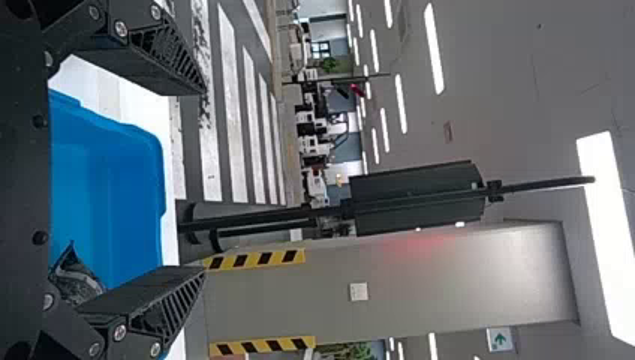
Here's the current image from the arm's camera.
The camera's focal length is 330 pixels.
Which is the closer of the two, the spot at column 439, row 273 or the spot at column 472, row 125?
Of the spot at column 439, row 273 and the spot at column 472, row 125, nearest the camera position is the spot at column 439, row 273.
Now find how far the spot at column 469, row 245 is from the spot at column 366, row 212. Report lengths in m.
The real-world distance between the spot at column 366, row 212 and the spot at column 469, row 245 is approximately 1.12m.
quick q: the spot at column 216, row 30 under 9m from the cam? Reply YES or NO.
YES.
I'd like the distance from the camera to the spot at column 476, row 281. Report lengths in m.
The estimated depth of the spot at column 476, row 281 from the camera is 2.36m.
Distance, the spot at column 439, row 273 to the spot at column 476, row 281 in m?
The distance separating the spot at column 439, row 273 and the spot at column 476, row 281 is roughly 0.27m.
